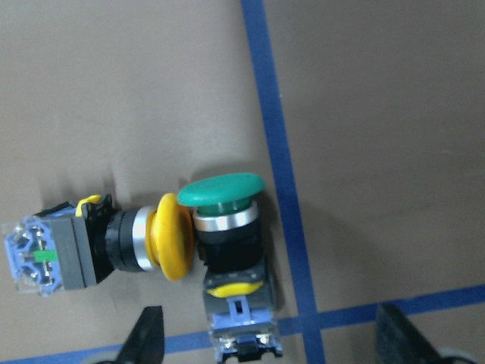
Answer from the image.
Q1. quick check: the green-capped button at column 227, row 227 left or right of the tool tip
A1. Looks like left.

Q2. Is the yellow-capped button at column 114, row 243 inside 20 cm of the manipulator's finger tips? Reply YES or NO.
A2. YES

